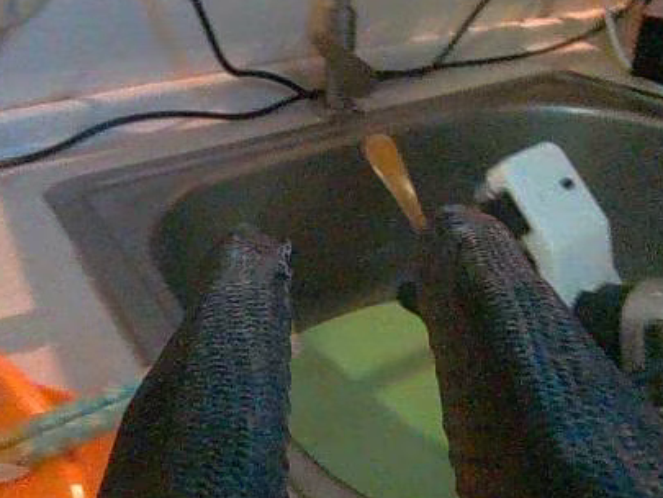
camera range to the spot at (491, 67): 68 centimetres
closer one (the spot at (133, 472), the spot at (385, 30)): the spot at (133, 472)
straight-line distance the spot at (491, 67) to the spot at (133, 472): 68 centimetres
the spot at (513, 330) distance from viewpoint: 7 centimetres
